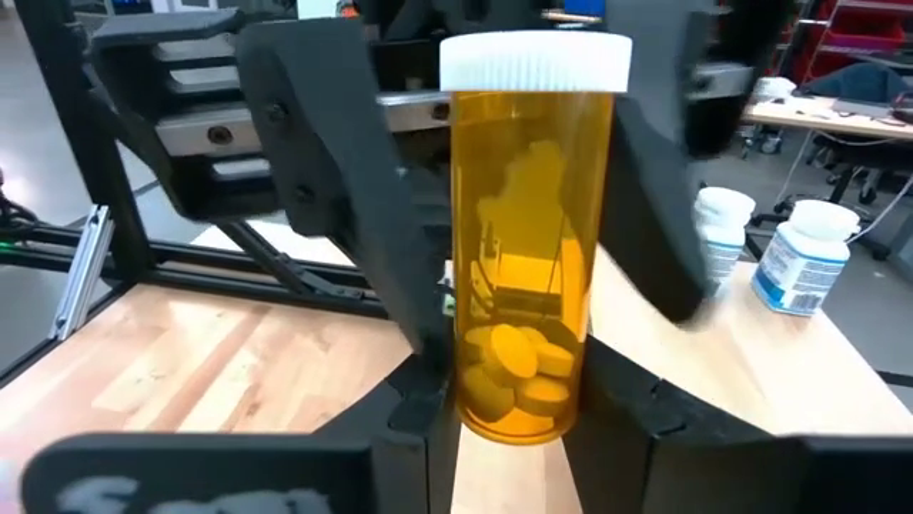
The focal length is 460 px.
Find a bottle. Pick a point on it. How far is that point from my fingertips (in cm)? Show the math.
Where the fingertips would meet: at (503, 338), depth: about 10.9 cm
Bottle: at (806, 254), depth: about 34.3 cm
Ahead = object depth - fingertip depth = 34.3 - 10.9 = 23.4 cm
Right of the fingertips: about 25.1 cm
Down from the fingertips: about -2.2 cm
Total distance = sqrt(ahead^2 + right^2 + down^2) = sqrt(23.4^2 + 25.1^2 + (-2.2)^2) = 34.4 cm
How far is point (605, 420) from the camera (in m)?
0.071
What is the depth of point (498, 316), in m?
0.079
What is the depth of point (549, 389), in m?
0.082
